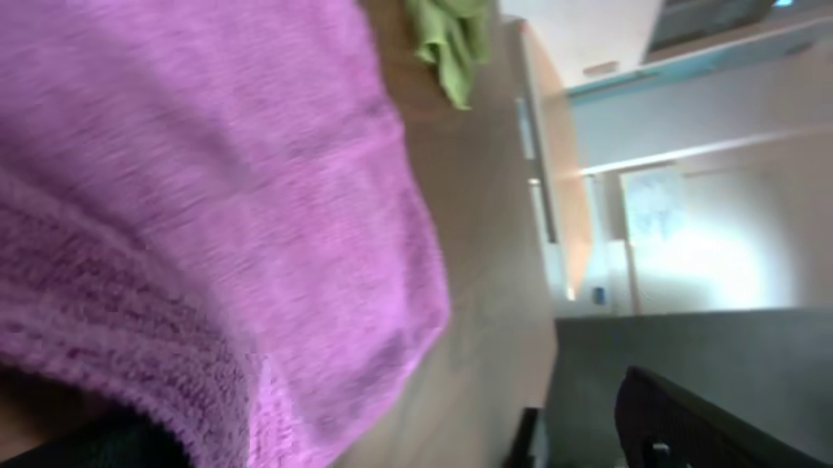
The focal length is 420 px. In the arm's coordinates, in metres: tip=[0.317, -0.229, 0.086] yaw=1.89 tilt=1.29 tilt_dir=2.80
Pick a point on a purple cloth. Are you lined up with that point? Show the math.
Purple cloth: pixel (224, 278)
Where the gripper would land, going straight down: (137, 390)
Gap right in the image ≈ 0.019 m
Gap up in the image ≈ 0.042 m
Image right, in the arm's axes = (cos(yaw), sin(yaw)) = (cos(1.89), sin(1.89)) = (-0.314, 0.949)
Image up, in the arm's axes = (-sin(yaw), cos(yaw)) = (-0.949, -0.314)
Move = gap right · image right + gap up · image up = 0.019 · (-0.314, 0.949) + 0.042 · (-0.949, -0.314) = (-0.046, 0.005) m
Target = tip + move = (0.317, -0.229) + (-0.046, 0.005) = (0.271, -0.224) m
Distance to move = √((-0.046)² + 0.005²) = 0.046 m
Lined up (within 0.02 m)? 0.046 ≥ 0.02, so no
